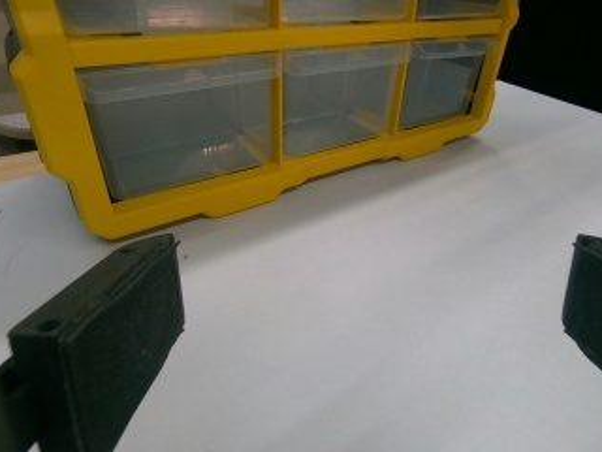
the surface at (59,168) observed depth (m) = 0.224
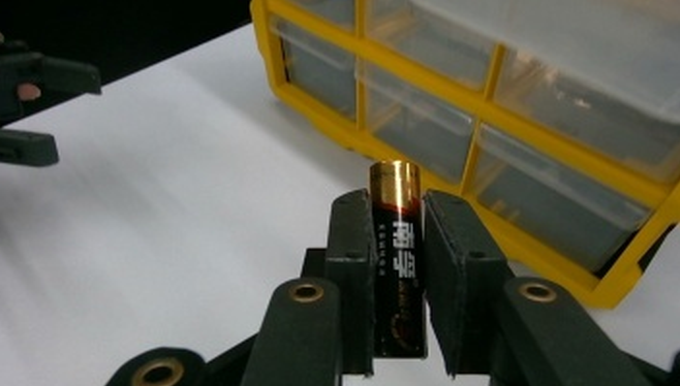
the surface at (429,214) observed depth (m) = 0.089
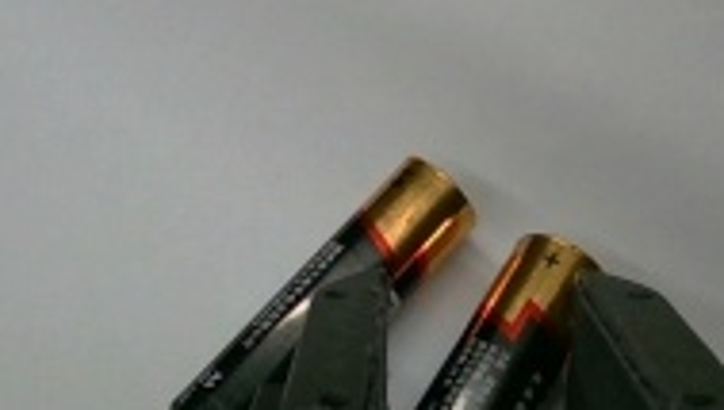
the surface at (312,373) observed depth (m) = 0.075
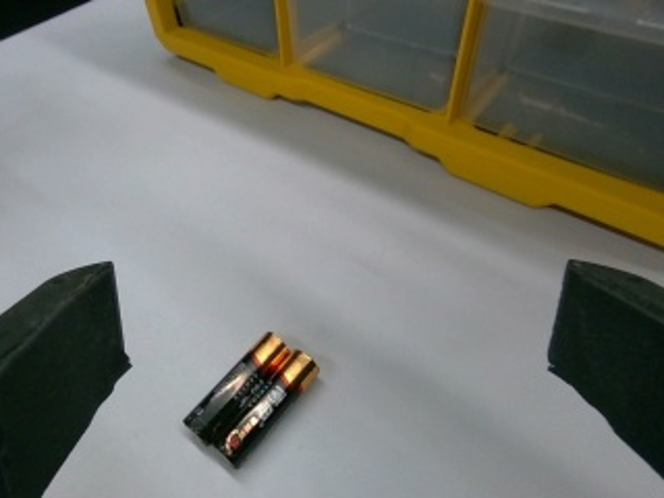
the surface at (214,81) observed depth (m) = 0.343
